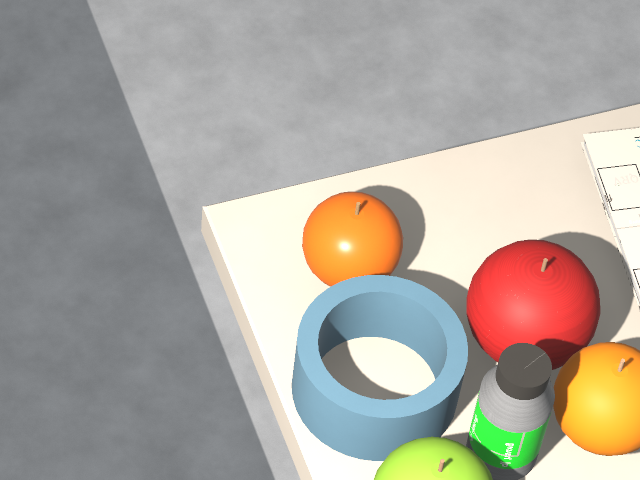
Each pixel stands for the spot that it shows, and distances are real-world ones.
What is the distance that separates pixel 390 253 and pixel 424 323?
5.0 cm

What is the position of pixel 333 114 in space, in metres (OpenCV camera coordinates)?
(0.015, -0.144, 2.464)

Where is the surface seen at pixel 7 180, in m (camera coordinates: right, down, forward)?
(-0.344, -0.065, 2.372)

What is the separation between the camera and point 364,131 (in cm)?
245.3

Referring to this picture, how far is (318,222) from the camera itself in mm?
1308

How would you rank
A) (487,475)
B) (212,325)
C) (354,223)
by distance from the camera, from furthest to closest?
(212,325) → (354,223) → (487,475)

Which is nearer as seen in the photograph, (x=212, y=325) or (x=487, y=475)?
(x=487, y=475)

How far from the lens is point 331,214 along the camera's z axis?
1.31 m

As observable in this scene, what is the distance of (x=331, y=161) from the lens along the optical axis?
2423 mm

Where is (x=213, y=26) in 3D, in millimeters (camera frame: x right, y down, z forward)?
(-125, -251, 2531)

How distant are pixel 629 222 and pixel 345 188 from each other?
0.18 metres

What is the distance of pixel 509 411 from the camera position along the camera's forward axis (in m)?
1.21

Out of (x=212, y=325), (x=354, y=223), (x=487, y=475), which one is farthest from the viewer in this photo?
(x=212, y=325)

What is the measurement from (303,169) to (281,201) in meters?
1.04

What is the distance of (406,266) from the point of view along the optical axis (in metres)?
1.35

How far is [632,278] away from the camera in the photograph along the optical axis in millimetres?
1358

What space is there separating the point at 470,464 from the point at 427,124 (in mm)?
1293

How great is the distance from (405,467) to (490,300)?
0.13m

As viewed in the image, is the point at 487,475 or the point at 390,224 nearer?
the point at 487,475

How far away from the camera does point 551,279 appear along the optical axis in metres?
1.26

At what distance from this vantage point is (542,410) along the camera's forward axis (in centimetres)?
121.6

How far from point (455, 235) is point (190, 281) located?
96.6 cm

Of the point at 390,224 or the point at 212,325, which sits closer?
the point at 390,224
